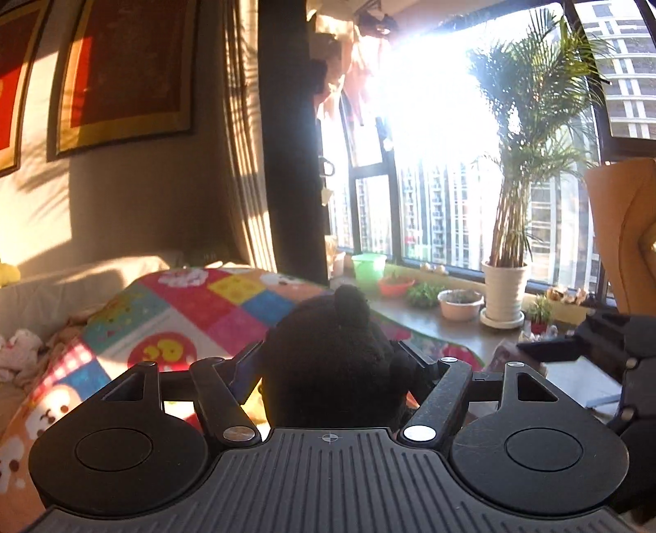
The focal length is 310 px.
(1) Tell me how far into the scene pixel (367, 87) sits, measured from the camera. Reply in plain English.
Solution: I'd say 218 centimeters.
(2) Where along the depth axis is pixel (377, 79), counting from the camera? Reply in plain English.
Solution: I'd estimate 210 centimeters.
(3) What is the depth value of pixel (510, 122)? Reply in plain English.
Solution: Somewhere near 151 centimeters.
(4) How do pixel (150, 191) and pixel (478, 103) compare, which is closer to the camera? Reply in plain English.
Solution: Pixel (150, 191) is closest.
(5) depth of pixel (186, 128)
Reply in plain English.
Solution: I'd say 120 centimeters.
(6) What distance is pixel (282, 253) from the camera at? Reply in plain English.
Solution: Maybe 123 centimeters.
